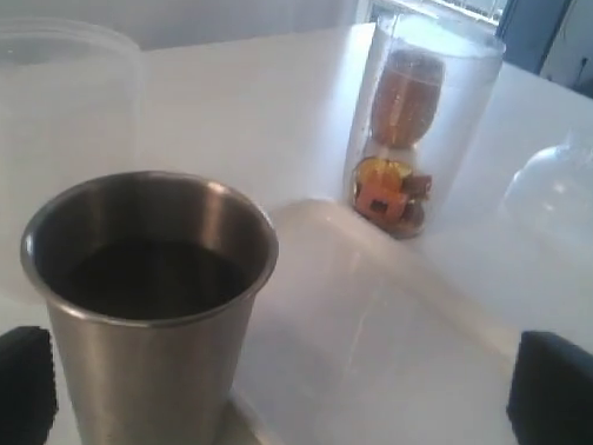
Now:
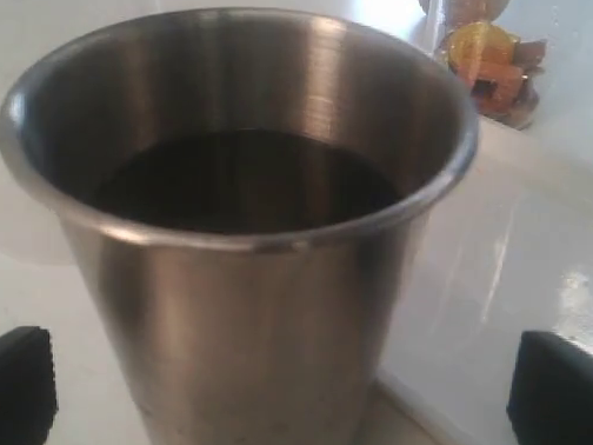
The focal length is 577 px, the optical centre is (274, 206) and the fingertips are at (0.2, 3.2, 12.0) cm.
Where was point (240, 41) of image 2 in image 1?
[159, 191]
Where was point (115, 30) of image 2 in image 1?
[86, 185]
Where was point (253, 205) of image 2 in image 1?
[162, 288]
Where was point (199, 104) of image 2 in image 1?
[134, 223]
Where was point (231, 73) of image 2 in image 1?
[154, 207]
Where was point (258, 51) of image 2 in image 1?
[171, 196]
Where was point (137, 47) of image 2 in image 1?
[97, 194]
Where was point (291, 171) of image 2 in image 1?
[192, 266]
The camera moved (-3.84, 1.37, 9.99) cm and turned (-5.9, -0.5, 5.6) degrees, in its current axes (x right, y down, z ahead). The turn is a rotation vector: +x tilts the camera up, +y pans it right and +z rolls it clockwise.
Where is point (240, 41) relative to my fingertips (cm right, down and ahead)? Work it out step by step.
In image 1: (159, 191)
Lens distortion: small
With the camera's turn undone = (159, 191) rotated by (5.9, 0.5, -5.6) degrees = (160, 143)
Shift in y = 143 - 41 = 102 px
Pixels from centre = 143 - 206 = -63 px
Depth = (focal length × move down - pixels from centre × move ahead) / shift = (577 × 1.37 - (-63) × 9.99) / 102 = (790.49 - (-629.37)) / 102 = 1419.86 / 102 = 13.9 cm
Right of the camera = (x - centre x) × depth / focal length = (240 - 274) × 13.9 / 577 = -0.8 cm
Down from the camera = (y - centre y) × depth / focal length = (41 - 206) × 13.9 / 577 = -4.0 cm
Offset = (right, down, depth) - fingertips = (-0.8, -4.0, 13.9) - (0.2, 3.2, 12.0) = (-1.0, -7.2, 1.9) cm
If I closed now, would that point be between the fingertips? no
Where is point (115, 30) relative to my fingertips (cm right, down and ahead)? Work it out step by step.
In image 1: (86, 185)
Lens distortion: small
With the camera's turn undone = (86, 185) rotated by (5.9, 0.5, -5.6) degrees = (86, 144)
Shift in y = 144 - 30 = 114 px
Pixels from centre = 144 - 206 = -62 px
Depth = (focal length × move down - pixels from centre × move ahead) / shift = (577 × 1.37 - (-62) × 9.99) / 114 = (790.49 - (-619.38)) / 114 = 1409.87 / 114 = 12.4 cm
Right of the camera = (x - centre x) × depth / focal length = (115 - 274) × 12.4 / 577 = -3.4 cm
Down from the camera = (y - centre y) × depth / focal length = (30 - 206) × 12.4 / 577 = -3.8 cm
Offset = (right, down, depth) - fingertips = (-3.4, -3.8, 12.4) - (0.2, 3.2, 12.0) = (-3.6, -7.0, 0.4) cm
If I closed now, would that point be between the fingertips? no
